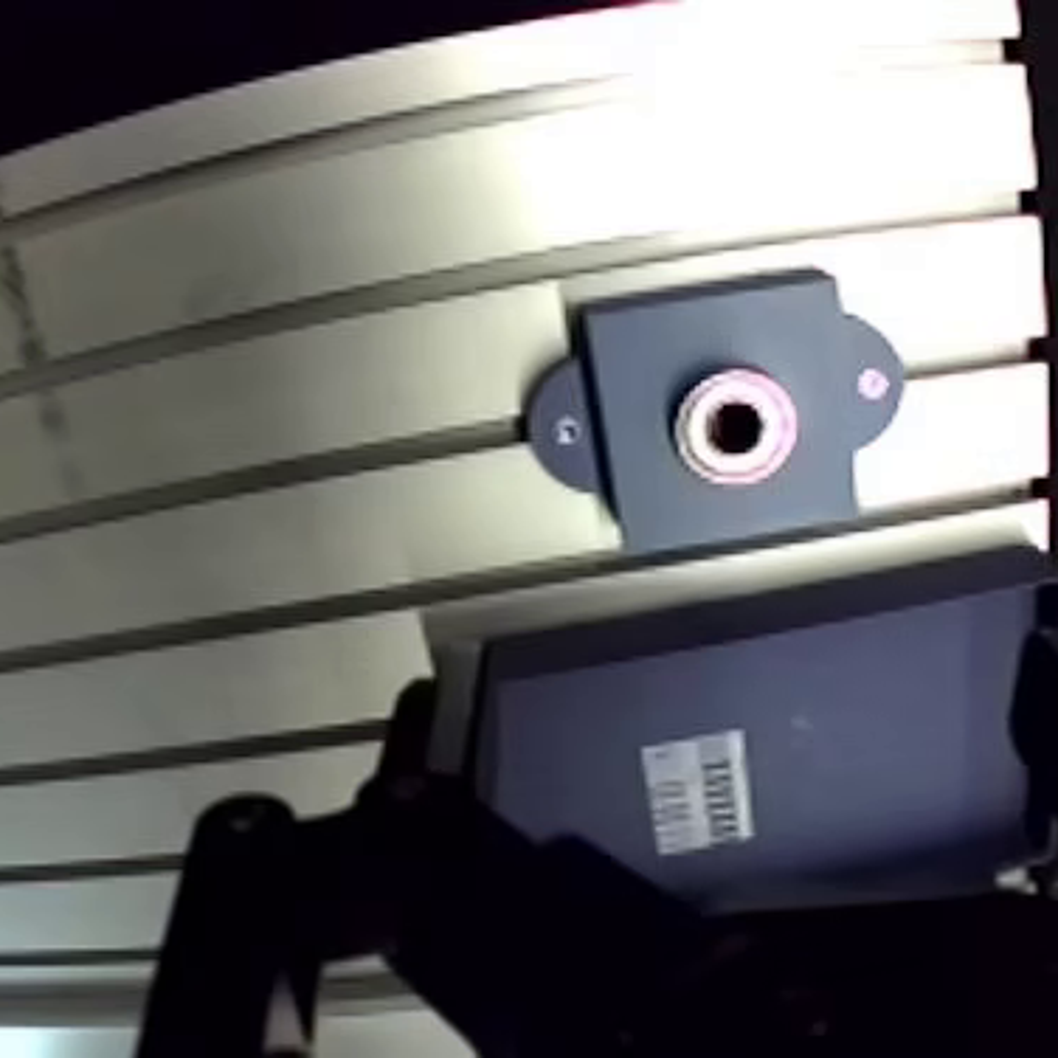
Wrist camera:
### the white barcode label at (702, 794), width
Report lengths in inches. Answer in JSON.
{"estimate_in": 1.4}

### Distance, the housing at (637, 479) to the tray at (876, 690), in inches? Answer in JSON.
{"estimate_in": 5.0}

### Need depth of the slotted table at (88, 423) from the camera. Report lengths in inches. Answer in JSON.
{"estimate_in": 13.0}

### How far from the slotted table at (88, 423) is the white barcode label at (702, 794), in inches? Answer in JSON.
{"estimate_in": 9.9}

